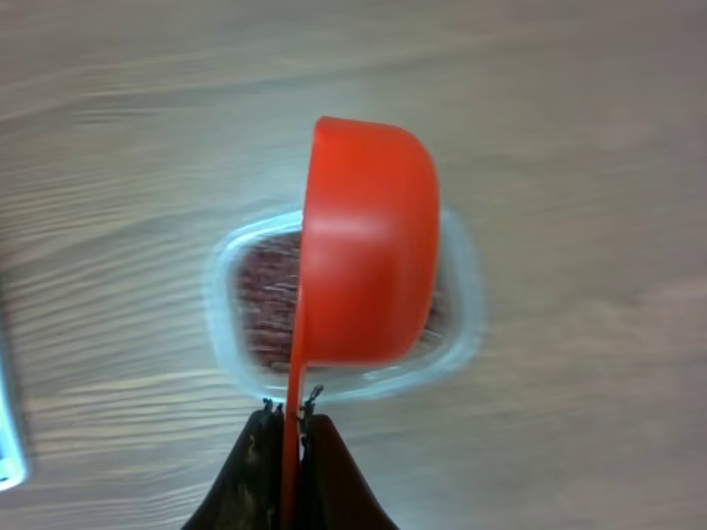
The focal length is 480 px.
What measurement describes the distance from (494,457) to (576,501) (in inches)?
2.77

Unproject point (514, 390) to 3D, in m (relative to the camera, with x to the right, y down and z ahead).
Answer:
(0.119, 0.094, 0.372)

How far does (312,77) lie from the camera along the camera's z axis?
0.358 meters

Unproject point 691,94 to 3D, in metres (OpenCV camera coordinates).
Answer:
(0.250, -0.127, 0.380)

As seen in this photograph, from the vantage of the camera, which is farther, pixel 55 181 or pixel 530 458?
pixel 530 458

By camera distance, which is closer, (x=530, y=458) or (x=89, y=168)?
(x=89, y=168)

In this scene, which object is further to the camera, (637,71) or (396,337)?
(637,71)

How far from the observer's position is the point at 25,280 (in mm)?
341

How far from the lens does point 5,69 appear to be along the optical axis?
339 mm

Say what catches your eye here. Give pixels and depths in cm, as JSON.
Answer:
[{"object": "orange scoop", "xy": [370, 221], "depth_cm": 8.5}]

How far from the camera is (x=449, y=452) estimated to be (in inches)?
14.51

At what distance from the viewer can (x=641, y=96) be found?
377mm

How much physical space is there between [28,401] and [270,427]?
1.174 feet

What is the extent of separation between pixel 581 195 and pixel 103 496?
1.406 ft

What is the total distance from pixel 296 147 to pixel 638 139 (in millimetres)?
255

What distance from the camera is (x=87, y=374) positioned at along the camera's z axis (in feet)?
1.135

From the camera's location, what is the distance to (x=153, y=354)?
13.77 inches

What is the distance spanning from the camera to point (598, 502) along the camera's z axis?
1.239 feet
